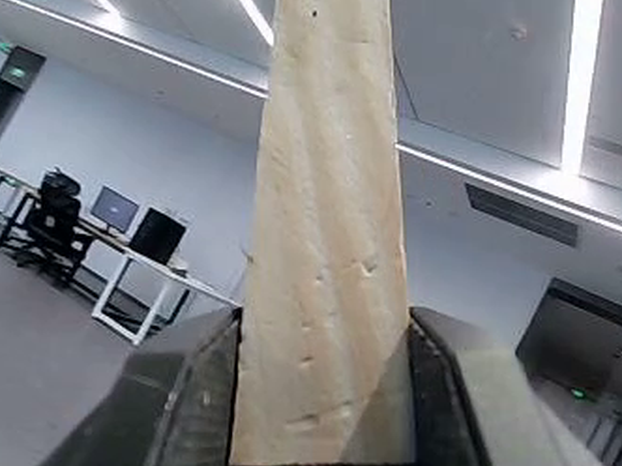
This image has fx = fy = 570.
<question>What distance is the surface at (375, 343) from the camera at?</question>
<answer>0.091 m</answer>
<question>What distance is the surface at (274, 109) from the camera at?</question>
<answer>0.112 m</answer>
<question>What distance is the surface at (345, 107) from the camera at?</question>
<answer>0.110 m</answer>
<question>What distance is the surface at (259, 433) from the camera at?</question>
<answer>0.084 m</answer>
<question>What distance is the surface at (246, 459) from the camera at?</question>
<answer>0.082 m</answer>
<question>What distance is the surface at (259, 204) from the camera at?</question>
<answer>0.102 m</answer>
